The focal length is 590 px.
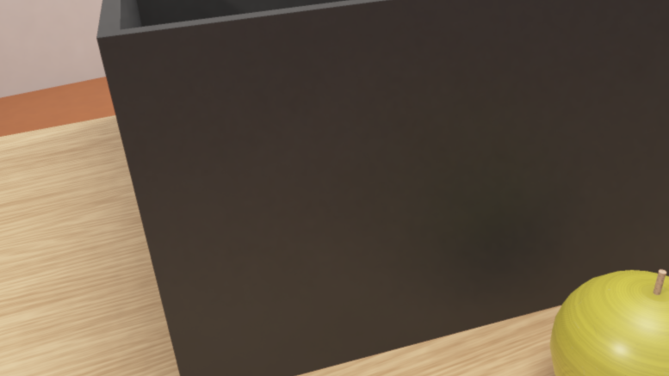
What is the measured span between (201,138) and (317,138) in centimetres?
4.4

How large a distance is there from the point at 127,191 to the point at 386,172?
0.275 metres

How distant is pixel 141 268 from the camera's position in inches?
14.40

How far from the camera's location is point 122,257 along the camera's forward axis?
0.376 metres

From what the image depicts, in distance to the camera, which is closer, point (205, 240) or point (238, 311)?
point (205, 240)

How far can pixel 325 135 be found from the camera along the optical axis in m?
0.229

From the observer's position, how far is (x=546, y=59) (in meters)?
0.244

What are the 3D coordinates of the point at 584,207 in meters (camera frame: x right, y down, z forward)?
(0.120, 0.010, 0.290)

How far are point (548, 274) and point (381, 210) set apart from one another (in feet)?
0.352

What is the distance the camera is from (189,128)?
21.1 centimetres

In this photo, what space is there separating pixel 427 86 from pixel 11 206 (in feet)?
1.159

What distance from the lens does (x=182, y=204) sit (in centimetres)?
22.4

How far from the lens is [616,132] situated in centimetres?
27.4

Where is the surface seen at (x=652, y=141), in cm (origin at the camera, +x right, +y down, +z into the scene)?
(14.9, -2.2, 28.4)

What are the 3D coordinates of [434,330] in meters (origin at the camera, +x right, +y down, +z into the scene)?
(0.050, 0.071, 0.298)

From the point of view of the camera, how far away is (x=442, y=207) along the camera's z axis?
0.264m

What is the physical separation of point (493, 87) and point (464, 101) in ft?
0.044

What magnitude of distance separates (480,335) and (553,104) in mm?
121

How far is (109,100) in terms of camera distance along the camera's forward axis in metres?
2.494
